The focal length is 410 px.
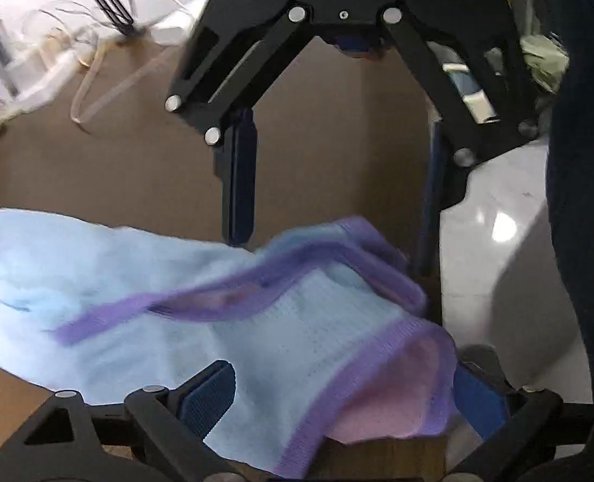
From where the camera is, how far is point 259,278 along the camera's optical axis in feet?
0.663

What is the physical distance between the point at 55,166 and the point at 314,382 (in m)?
0.336

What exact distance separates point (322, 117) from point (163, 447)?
9.77 inches

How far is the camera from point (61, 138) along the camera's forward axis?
388 millimetres

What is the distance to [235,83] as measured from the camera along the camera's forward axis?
0.595ft

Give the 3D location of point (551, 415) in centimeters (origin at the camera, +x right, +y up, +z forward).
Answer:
(5.6, -3.9, 7.2)

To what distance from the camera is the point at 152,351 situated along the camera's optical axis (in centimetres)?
19.3

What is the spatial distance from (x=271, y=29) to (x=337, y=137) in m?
0.104

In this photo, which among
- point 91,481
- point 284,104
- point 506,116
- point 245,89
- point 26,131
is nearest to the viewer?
point 91,481

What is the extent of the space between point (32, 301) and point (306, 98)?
0.811 ft

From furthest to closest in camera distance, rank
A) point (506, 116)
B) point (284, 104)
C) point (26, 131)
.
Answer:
point (26, 131), point (284, 104), point (506, 116)

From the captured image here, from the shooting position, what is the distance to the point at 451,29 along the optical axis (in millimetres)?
145

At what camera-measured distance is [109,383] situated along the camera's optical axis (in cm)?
18.7

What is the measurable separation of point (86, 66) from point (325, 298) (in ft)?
1.925

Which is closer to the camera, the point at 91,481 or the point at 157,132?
the point at 91,481

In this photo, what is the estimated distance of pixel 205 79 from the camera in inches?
7.39

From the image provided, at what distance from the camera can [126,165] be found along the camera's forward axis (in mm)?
302

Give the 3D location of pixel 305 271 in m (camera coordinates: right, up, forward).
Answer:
(0.004, -0.014, 0.198)

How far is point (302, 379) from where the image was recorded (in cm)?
16.3

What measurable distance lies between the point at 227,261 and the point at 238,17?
0.125 meters

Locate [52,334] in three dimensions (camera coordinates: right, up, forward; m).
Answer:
(-0.152, -0.054, 0.215)

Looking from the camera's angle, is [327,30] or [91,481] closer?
[91,481]
